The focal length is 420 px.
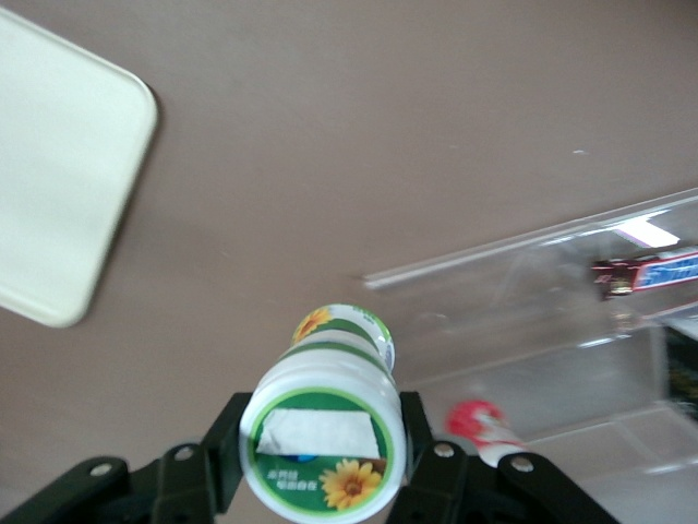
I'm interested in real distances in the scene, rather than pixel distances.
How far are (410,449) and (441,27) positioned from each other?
0.39m

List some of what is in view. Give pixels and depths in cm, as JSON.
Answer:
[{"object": "green gum", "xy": [324, 431], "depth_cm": 12.7}, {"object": "red-lidded canister", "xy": [485, 428], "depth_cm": 32.4}]

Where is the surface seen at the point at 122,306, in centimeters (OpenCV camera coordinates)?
(-24.1, 4.5, 43.6)

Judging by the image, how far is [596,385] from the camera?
1.473 ft

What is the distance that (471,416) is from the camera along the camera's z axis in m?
0.34

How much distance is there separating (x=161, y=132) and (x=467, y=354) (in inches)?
14.98

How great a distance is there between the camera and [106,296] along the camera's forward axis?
0.43m

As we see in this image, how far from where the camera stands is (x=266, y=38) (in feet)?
1.26

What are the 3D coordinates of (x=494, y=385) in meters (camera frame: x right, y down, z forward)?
(0.152, 0.134, 0.454)

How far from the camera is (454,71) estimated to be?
0.39 m

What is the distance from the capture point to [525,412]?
0.46m

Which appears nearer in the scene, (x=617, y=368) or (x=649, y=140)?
(x=649, y=140)

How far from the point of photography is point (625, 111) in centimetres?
40.1

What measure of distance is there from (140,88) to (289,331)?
0.28 metres

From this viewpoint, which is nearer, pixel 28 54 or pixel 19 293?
pixel 28 54

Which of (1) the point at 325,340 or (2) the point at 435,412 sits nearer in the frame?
(1) the point at 325,340

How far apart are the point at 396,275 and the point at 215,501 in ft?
1.10

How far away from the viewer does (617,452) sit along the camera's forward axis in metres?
0.43
